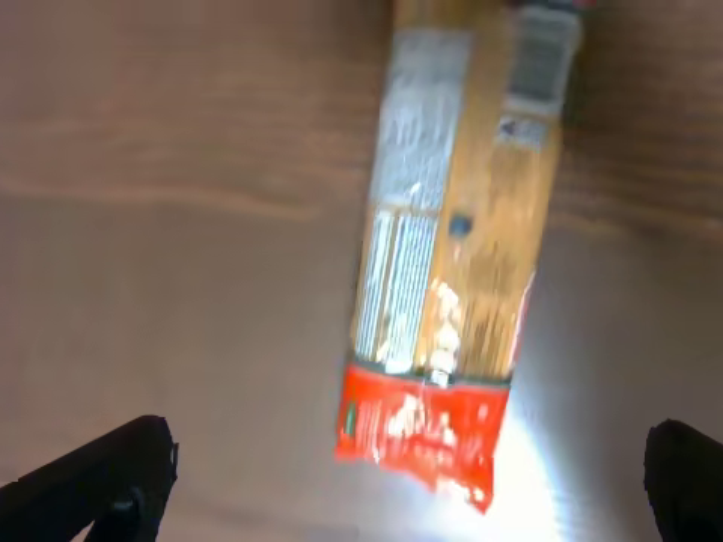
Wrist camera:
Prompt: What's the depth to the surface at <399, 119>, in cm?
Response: 23.3

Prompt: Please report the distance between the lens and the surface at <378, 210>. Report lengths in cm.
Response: 24.2

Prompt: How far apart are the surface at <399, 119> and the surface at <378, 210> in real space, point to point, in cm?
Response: 4.4

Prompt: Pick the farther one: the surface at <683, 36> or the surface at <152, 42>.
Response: surface at <152, 42>

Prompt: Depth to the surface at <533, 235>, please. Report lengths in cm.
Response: 23.4

